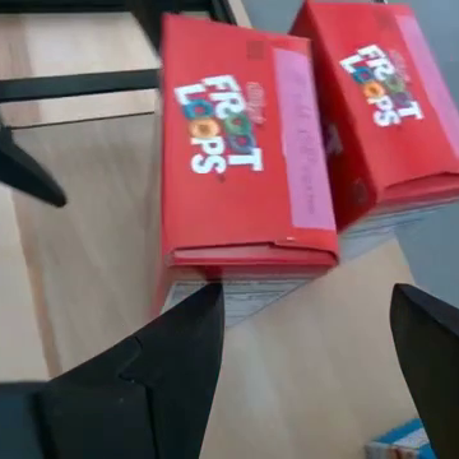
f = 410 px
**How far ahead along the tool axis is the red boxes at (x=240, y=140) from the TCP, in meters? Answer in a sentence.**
The forward distance from the fingertips along the approach axis to the red boxes at (x=240, y=140) is 0.009 m.

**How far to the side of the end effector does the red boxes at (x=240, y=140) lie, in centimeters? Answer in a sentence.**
The arm's lateral step to align the jaws with the red boxes at (x=240, y=140) is 1.8 cm to the left.

